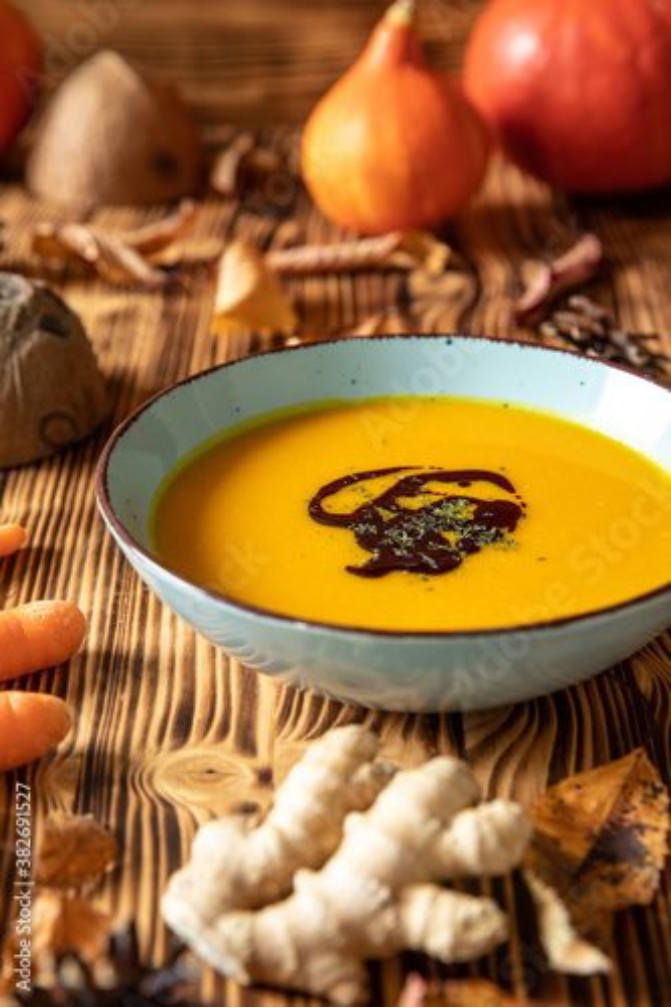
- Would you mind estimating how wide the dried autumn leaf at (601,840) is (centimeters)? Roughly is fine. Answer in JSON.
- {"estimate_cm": 6}
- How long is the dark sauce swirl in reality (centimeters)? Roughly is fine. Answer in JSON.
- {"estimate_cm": 8}
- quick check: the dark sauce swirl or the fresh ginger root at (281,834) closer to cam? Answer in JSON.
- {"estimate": "fresh ginger root"}
